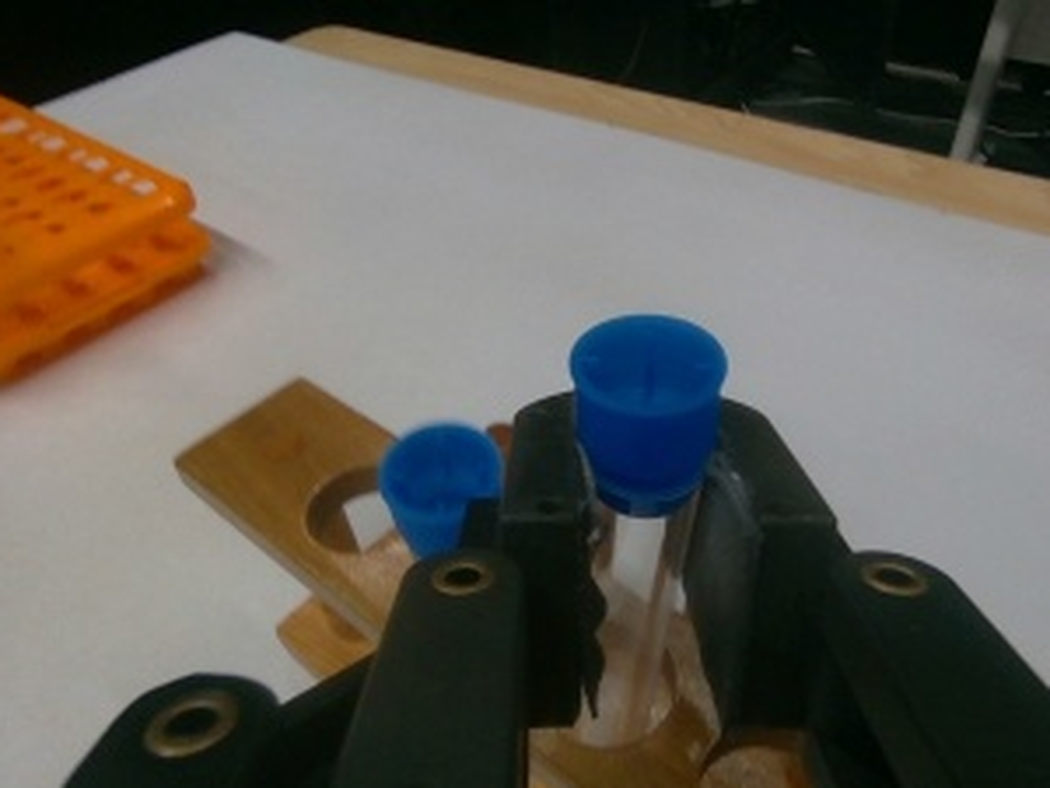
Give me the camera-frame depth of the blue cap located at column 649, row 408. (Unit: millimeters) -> It's roughly 73 millimeters from the lens.
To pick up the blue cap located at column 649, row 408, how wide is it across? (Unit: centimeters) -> About 1.4 centimeters, judging by the image.
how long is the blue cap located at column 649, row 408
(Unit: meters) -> Best guess, 0.021 meters.
